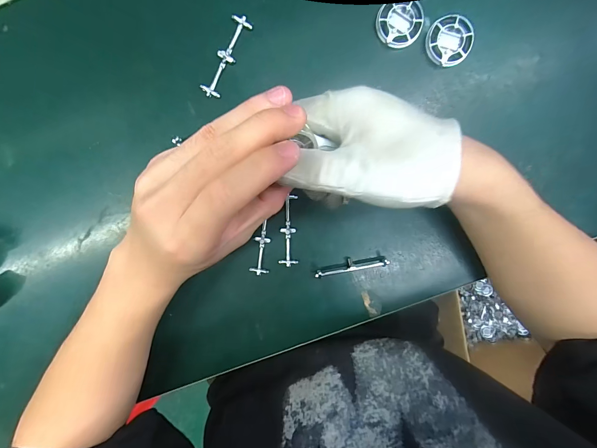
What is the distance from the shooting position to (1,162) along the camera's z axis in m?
0.279

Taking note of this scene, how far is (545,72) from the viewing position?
0.271 metres

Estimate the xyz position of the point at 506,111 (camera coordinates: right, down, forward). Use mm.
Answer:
(195, -106, 277)

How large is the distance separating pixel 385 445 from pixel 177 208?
289mm

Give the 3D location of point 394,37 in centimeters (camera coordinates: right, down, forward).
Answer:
(8.3, -16.1, 25.4)

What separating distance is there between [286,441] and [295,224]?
240 mm

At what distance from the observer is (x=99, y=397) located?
0.237m

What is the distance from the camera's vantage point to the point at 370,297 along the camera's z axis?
30.0 centimetres

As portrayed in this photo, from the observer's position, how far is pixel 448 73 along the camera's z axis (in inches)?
10.52

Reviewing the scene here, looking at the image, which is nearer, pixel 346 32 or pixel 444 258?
pixel 346 32

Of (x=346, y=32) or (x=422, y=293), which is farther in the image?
(x=422, y=293)

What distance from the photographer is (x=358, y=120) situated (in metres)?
0.171

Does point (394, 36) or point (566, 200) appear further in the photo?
point (566, 200)

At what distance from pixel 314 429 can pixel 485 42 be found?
42.0cm

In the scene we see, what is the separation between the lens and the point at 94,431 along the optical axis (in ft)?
0.805

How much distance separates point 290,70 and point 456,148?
0.165m

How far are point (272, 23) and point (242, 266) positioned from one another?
0.223m

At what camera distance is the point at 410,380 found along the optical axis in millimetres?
308

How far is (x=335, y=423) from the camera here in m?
0.308

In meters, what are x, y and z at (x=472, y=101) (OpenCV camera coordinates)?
(0.163, -0.115, 0.277)

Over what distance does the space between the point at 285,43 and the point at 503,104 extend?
0.686ft
